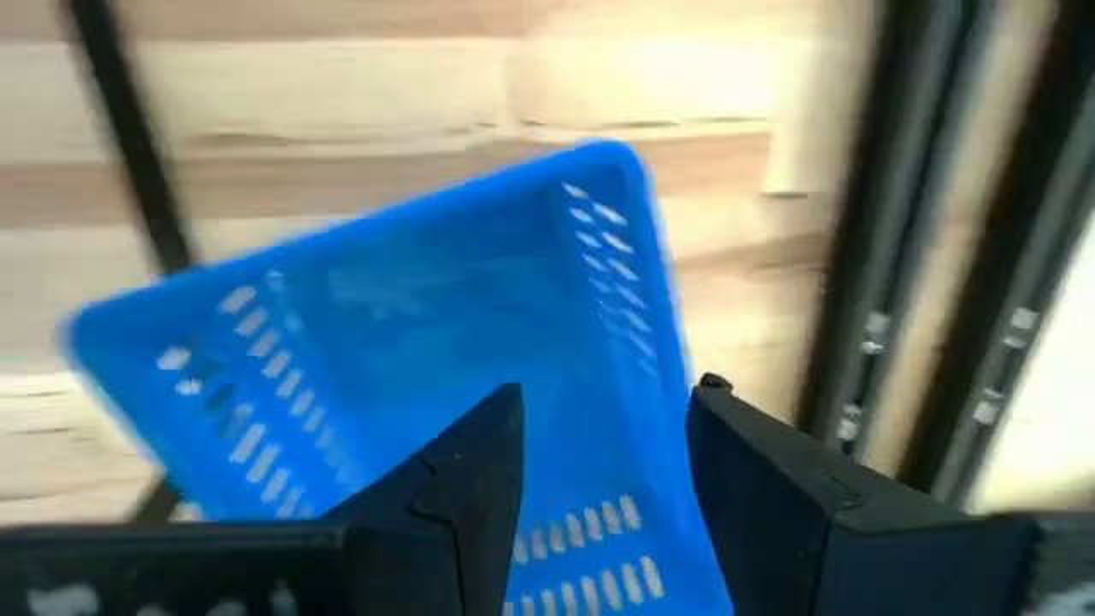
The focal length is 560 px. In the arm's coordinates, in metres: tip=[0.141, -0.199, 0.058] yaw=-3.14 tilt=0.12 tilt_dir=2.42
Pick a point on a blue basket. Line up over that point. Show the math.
Blue basket: pixel (305, 353)
Where the gripper would land: (569, 270)
Offset right in the picture ≈ -0.084 m
Offset up in the picture ≈ -0.022 m
Picture right, in the arm's axes = (cos(yaw), sin(yaw)) = (cos(-3.14), sin(-3.14)) = (-1.000, -0.002)
Picture up, in the arm's axes = (-sin(yaw), cos(yaw)) = (0.002, -1.000)
Move = offset right × picture right + offset up × picture up = -0.084 × (-1.000, -0.002) + (-0.022) × (0.002, -1.000) = (0.084, 0.022) m
New position = tip + move = (0.141, -0.199) + (0.084, 0.022) = (0.225, -0.177) m
Length of the move = √(0.084² + 0.022²) = 0.087 m
Already lined up (within 0.02 m)? 0.087 ≥ 0.02, so no
